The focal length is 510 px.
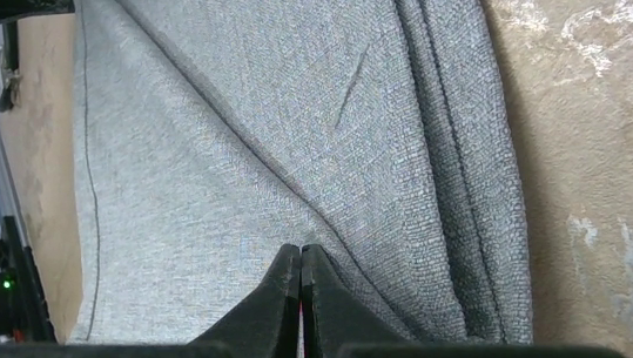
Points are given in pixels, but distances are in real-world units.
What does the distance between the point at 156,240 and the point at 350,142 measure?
0.134 meters

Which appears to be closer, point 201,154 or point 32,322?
point 201,154

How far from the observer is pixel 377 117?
13.1 cm

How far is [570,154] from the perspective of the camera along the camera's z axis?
3.87 inches

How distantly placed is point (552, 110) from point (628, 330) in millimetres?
43

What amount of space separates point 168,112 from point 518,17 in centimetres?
15.4

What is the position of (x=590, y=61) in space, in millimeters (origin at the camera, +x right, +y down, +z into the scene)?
(50, -22, 96)

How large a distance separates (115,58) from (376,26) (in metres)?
0.184

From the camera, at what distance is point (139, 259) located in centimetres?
24.9

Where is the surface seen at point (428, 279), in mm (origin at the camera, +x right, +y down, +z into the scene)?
(26, 23, 117)

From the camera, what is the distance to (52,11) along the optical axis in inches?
12.32

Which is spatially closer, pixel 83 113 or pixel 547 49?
pixel 547 49

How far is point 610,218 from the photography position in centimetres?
9.3

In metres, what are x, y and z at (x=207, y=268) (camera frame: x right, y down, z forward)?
(-0.045, 0.037, 0.206)

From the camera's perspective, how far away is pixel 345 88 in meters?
0.141

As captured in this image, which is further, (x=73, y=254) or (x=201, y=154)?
(x=73, y=254)

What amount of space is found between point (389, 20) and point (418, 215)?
48 mm

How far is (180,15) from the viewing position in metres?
0.220

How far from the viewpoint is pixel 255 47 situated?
0.581 ft

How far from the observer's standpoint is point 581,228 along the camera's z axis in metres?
0.096

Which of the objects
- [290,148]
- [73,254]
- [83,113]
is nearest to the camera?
[290,148]

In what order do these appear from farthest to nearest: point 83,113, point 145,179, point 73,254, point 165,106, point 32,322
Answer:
point 32,322
point 73,254
point 83,113
point 145,179
point 165,106

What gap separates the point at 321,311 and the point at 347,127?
0.208 ft
